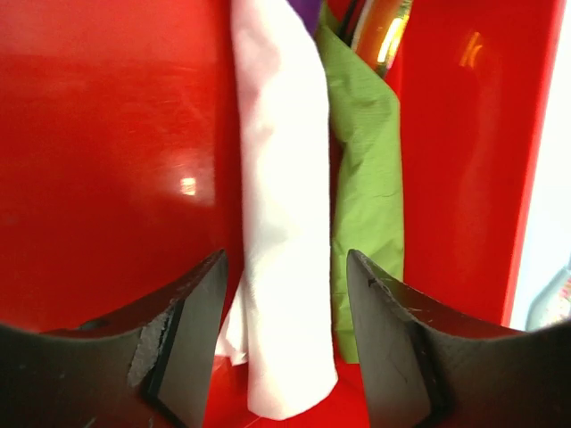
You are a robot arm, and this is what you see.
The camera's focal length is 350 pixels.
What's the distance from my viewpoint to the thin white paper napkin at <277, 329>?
15.7 centimeters
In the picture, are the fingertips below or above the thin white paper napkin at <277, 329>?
above
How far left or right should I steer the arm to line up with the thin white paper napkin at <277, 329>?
left: 0.3 centimeters
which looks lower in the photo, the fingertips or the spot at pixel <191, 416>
the spot at pixel <191, 416>
